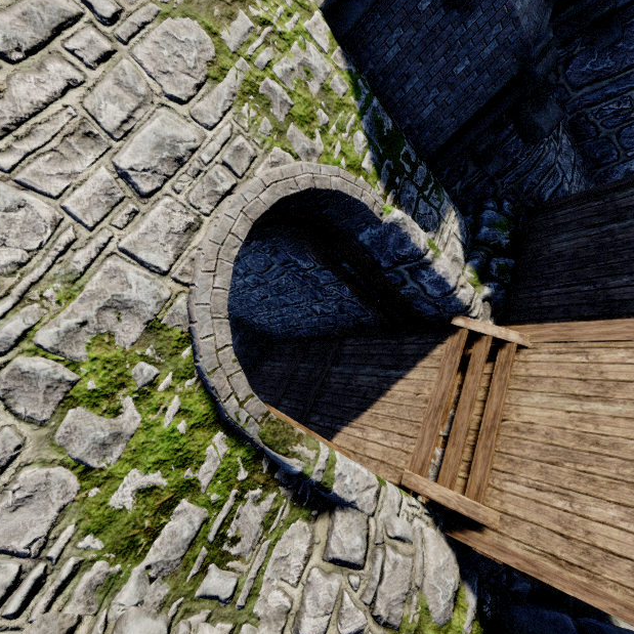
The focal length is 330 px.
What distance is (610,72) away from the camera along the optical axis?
6343 mm

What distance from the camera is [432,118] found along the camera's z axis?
5.20 metres

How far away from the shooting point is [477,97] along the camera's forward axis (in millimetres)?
5132

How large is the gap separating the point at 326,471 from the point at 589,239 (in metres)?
5.41

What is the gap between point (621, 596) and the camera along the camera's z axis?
2.93m

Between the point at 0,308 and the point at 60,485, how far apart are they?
1.27m

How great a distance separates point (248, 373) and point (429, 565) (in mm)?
8479

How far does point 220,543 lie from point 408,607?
2267 mm

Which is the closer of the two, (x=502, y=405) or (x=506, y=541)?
(x=506, y=541)

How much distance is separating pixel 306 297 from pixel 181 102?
5025mm

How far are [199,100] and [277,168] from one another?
91 cm

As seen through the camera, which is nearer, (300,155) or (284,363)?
(300,155)

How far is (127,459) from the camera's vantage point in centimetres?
250

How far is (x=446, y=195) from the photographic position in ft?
18.8

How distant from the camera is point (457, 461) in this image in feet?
14.0

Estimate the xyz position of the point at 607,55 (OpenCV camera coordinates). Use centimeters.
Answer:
(545, -490, 618)

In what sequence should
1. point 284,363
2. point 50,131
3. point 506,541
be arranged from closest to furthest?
point 50,131 < point 506,541 < point 284,363

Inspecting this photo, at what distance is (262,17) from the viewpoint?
11.8 ft

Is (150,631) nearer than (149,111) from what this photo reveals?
Yes

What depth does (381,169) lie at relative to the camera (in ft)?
15.0

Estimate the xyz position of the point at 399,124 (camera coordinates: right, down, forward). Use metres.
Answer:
(1.31, -3.05, 5.19)

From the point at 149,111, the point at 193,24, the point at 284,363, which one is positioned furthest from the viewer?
the point at 284,363

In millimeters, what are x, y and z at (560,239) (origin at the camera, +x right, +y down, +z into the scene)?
(4137, -1324, 5598)
